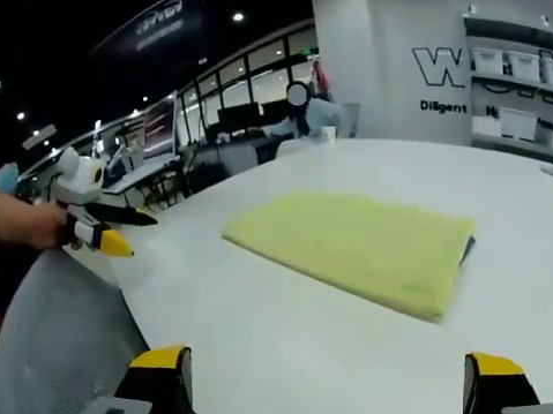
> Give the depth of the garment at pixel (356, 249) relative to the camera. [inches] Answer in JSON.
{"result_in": 11.7}
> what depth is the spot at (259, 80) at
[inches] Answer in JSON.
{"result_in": 168.6}
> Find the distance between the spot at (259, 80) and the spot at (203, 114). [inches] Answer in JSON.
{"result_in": 89.2}
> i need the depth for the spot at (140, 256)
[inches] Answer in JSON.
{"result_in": 17.6}
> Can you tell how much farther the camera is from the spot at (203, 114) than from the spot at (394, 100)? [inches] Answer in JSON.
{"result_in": 142.2}
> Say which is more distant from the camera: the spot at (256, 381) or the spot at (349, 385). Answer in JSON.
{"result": "spot at (256, 381)"}
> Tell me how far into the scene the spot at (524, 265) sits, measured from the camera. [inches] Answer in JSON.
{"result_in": 6.9}
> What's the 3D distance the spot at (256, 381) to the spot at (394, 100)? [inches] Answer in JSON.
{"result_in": 112.6}
